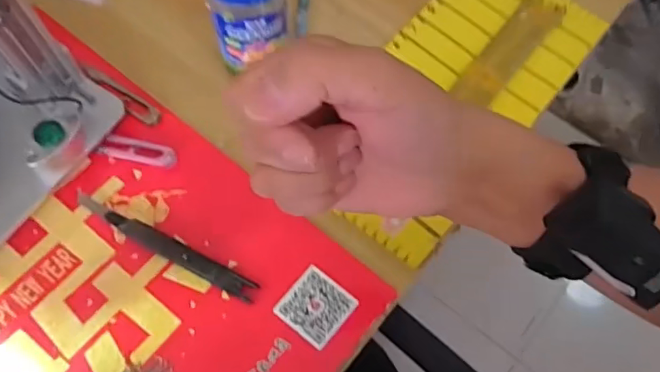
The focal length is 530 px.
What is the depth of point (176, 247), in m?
0.446
